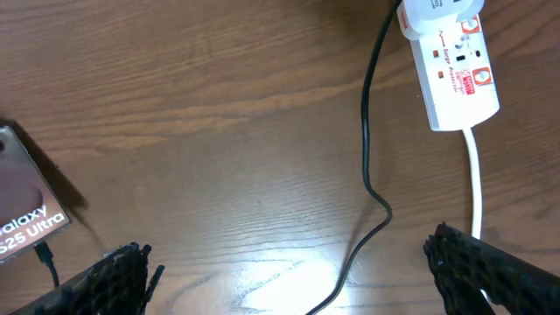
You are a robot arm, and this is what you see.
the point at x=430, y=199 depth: 32cm
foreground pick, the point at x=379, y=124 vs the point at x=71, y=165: the point at x=379, y=124
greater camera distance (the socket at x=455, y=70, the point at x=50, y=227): the point at x=50, y=227
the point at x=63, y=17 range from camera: 37cm
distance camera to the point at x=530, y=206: 31cm
